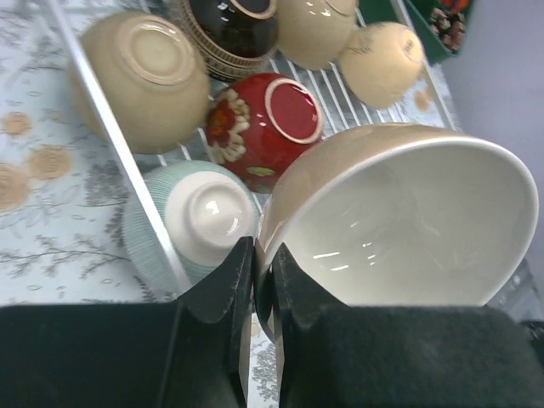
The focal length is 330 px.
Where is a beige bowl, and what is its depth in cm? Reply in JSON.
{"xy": [380, 61], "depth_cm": 39.0}
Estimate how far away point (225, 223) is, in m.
0.23
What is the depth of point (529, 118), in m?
0.59
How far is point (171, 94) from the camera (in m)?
0.24
